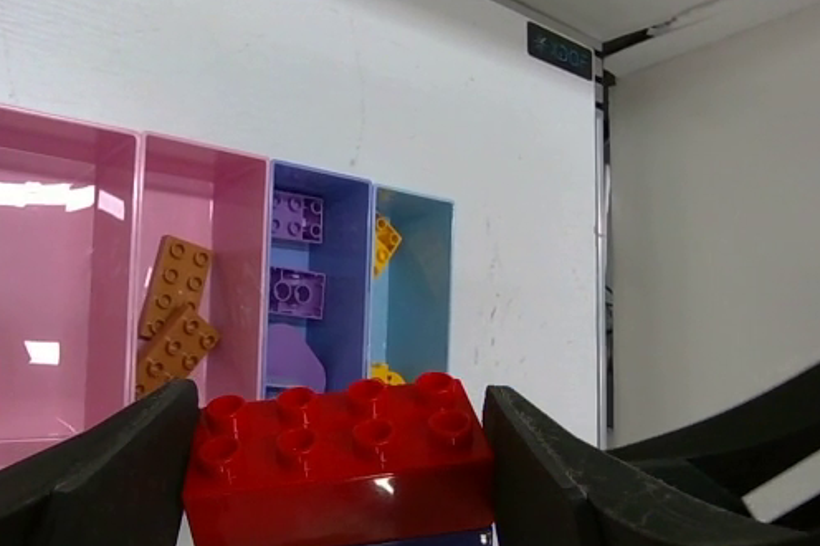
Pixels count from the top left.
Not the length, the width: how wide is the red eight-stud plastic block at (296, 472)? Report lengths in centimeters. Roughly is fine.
Roughly 3 cm
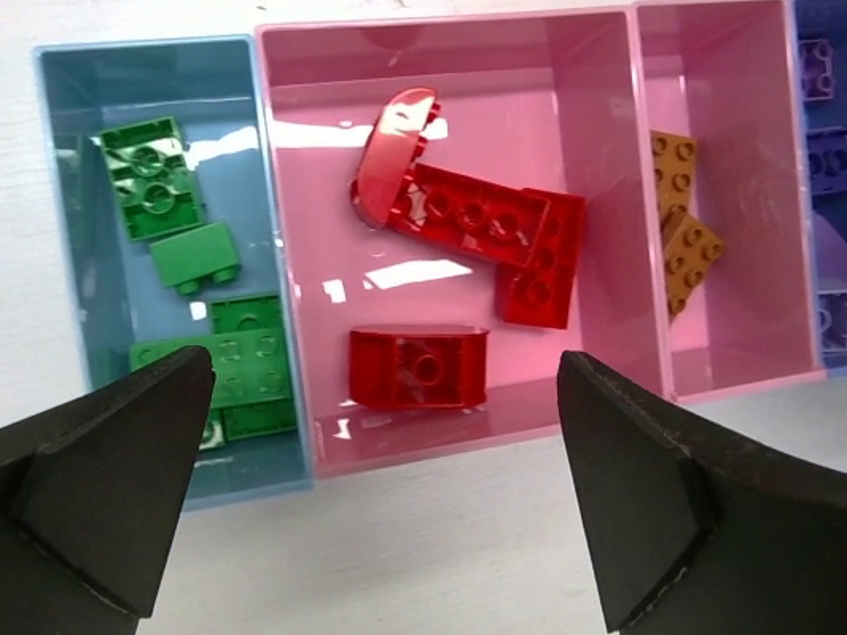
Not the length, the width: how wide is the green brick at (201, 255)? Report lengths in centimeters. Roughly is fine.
Roughly 2 cm
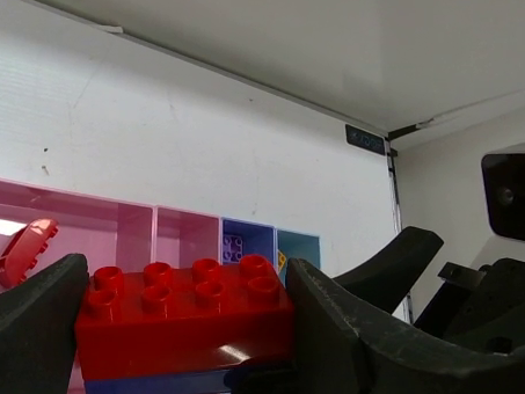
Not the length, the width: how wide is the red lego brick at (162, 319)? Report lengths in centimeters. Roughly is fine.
Roughly 3 cm
